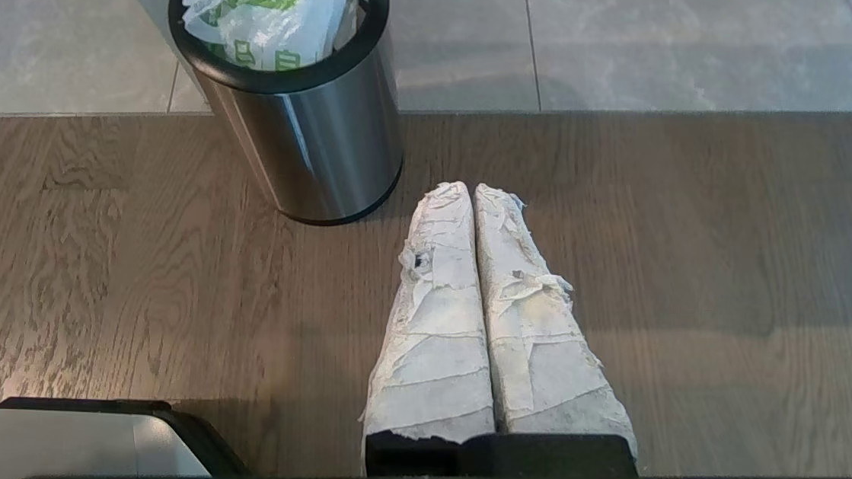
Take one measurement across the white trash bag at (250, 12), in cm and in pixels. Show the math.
Physical span ≈ 15.2 cm
Edges: (185, 12), (355, 12)
Span in the image = 355 - 185 = 170 px
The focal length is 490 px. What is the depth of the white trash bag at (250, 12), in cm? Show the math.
Distance from the camera = focal length * physical span / span in the image = 490 * 15.2 / 170 = 43.8 cm
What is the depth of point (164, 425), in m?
0.421
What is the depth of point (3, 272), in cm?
69.7
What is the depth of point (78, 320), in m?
0.677
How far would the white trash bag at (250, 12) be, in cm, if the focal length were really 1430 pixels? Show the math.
Distance from the camera = focal length * physical span / span in the image = 1430 * 15.2 / 170 = 127.9 cm
